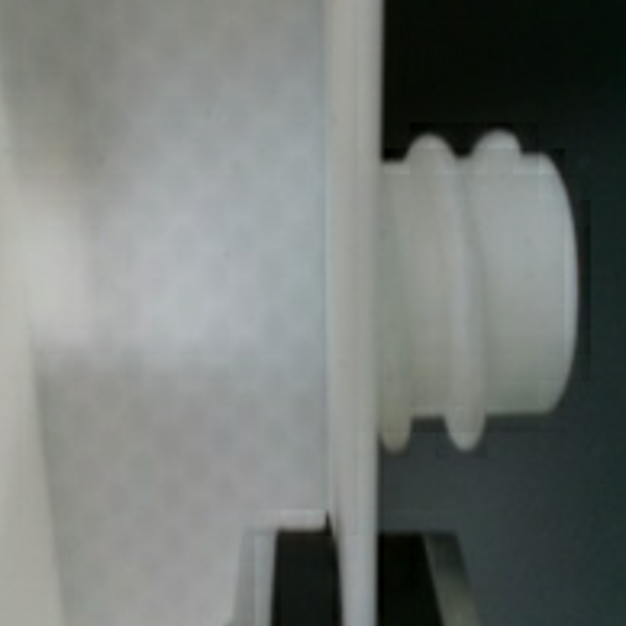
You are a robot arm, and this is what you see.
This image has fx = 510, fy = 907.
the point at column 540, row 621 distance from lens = 129 millimeters
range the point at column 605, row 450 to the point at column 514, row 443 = 22 millimeters
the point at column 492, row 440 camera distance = 120 millimeters
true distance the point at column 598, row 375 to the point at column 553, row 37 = 45 millimeters
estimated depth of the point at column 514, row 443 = 120 millimeters
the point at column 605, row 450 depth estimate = 121 millimeters
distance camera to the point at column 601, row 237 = 113 millimeters
